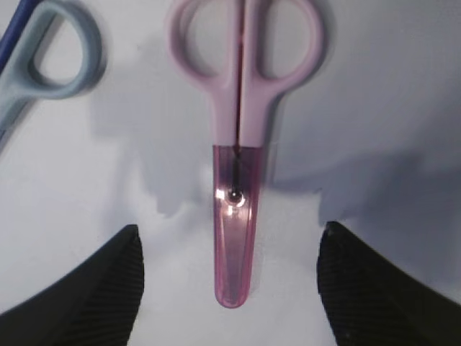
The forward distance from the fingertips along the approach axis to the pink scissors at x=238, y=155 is 0.019 m.
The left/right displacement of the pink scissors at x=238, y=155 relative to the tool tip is 0.004 m to the right.
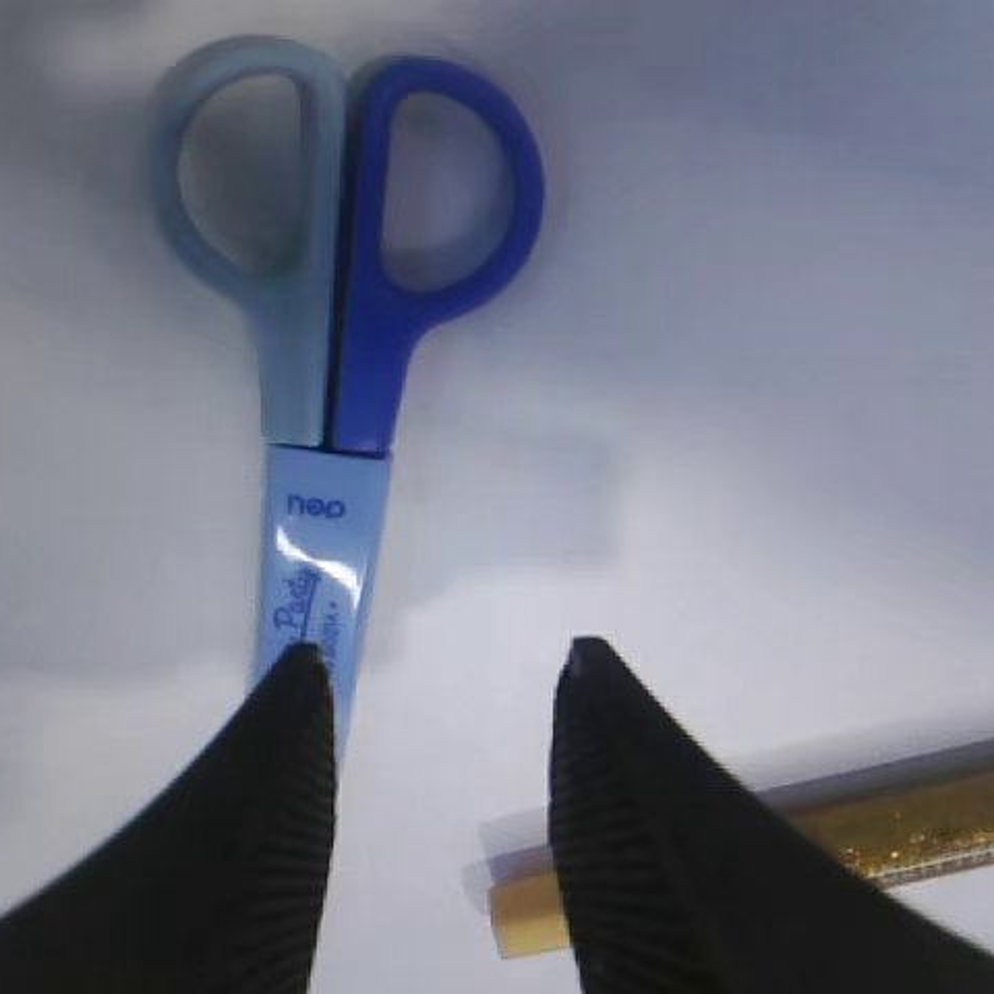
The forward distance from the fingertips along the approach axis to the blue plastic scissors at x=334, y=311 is 0.041 m.
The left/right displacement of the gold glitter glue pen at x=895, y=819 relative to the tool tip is 0.074 m to the right.
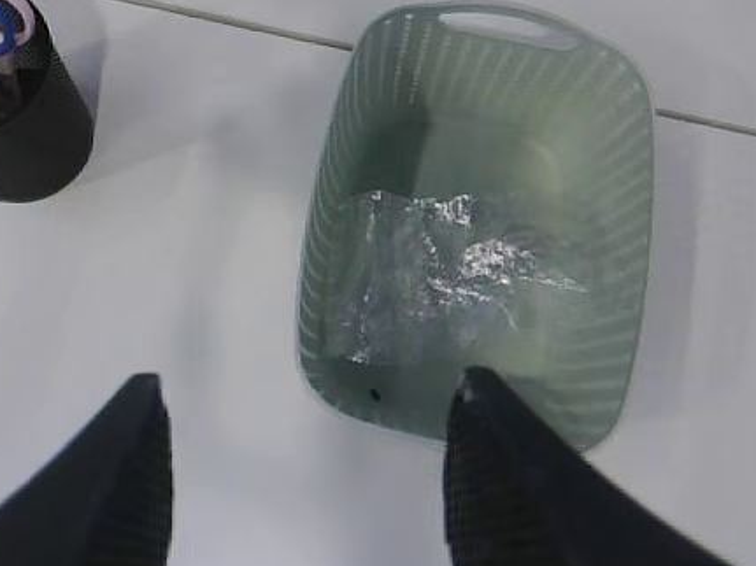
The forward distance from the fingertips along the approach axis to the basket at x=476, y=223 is 0.300 m.
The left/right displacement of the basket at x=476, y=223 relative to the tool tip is 0.093 m to the right.
